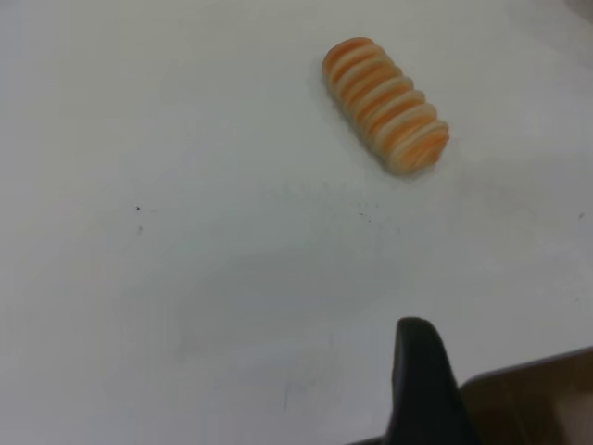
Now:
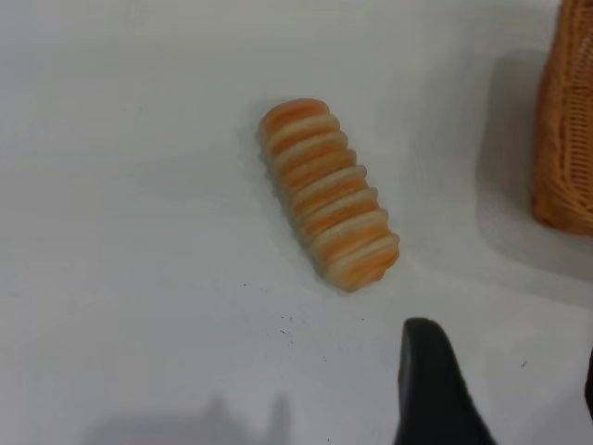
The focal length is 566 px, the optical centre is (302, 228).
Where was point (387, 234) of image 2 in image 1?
[436, 120]
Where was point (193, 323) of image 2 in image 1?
[291, 212]
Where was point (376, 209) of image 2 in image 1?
[423, 103]
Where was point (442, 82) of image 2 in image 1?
[470, 19]
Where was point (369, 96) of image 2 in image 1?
[409, 40]
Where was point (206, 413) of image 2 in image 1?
[310, 270]
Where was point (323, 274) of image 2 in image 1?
[387, 165]
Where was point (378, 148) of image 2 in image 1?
[422, 74]
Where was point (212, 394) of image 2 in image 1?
[313, 257]
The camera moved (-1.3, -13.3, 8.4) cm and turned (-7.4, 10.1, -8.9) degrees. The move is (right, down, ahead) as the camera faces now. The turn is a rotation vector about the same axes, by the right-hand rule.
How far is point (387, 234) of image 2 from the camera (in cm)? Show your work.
Same point in image 1: (436, 120)
Lens distortion: small
With the camera's turn undone = (436, 120) rotated by (7.4, -10.1, 8.9) degrees = (357, 61)
Shift in y = 61 − 234 = -173 px
Pixels from centre = 61 − 228 = -167 px
Depth = (focal length × move down − pixels from centre × move ahead) / shift = (566 × (-13.3) − (-167) × 8.4) / (-173) = (-7527.8 − (-1402.8)) / (-173) = -6125 / (-173) = 35.4 cm
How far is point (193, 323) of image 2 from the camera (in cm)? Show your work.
Same point in image 1: (291, 212)
Lens distortion: small
With the camera's turn undone = (291, 212) rotated by (7.4, -10.1, 8.9) degrees = (198, 128)
Shift in y = 128 − 323 = -195 px
Pixels from centre = 128 − 228 = -100 px
Depth = (focal length × move down − pixels from centre × move ahead) / shift = (566 × (-13.3) − (-100) × 8.4) / (-195) = (-7527.8 − (-840)) / (-195) = -6687.8 / (-195) = 34.3 cm
